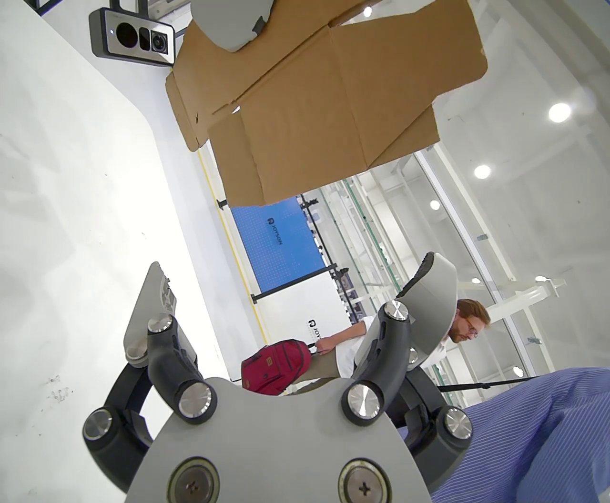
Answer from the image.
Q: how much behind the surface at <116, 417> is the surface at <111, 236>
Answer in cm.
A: 26.3
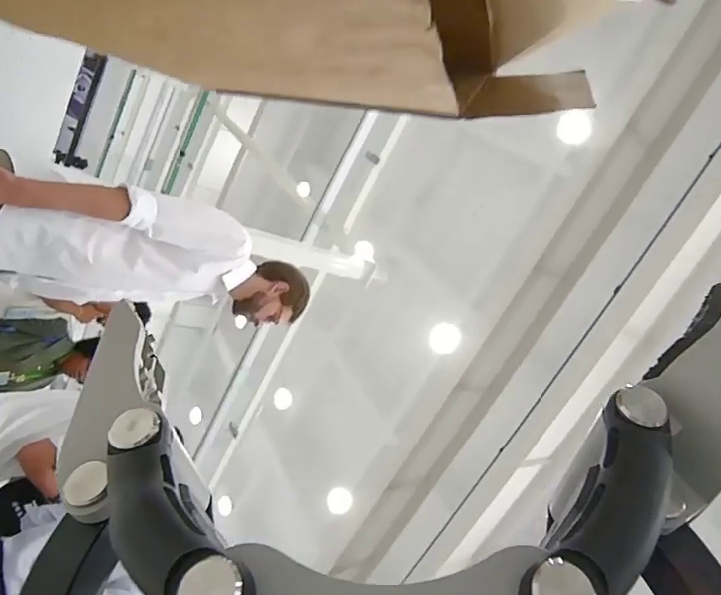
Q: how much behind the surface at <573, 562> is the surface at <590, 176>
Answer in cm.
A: 314.3
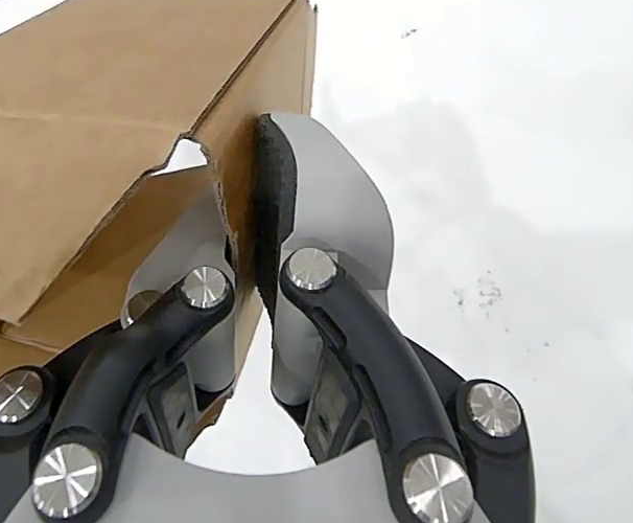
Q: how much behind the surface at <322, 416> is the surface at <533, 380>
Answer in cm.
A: 18.3
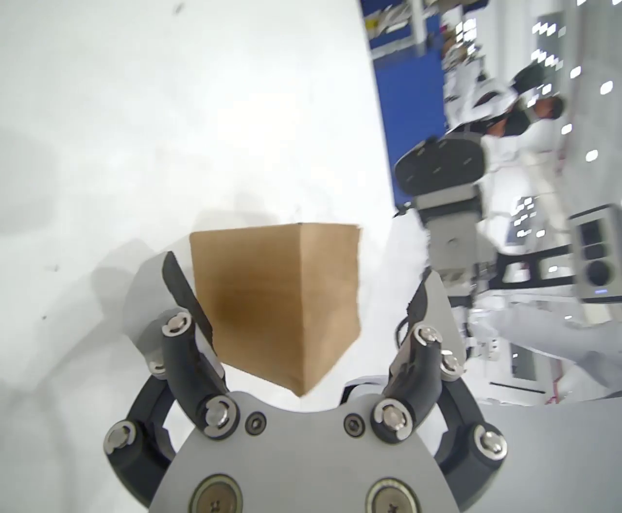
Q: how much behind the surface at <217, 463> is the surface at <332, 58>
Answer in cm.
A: 24.8
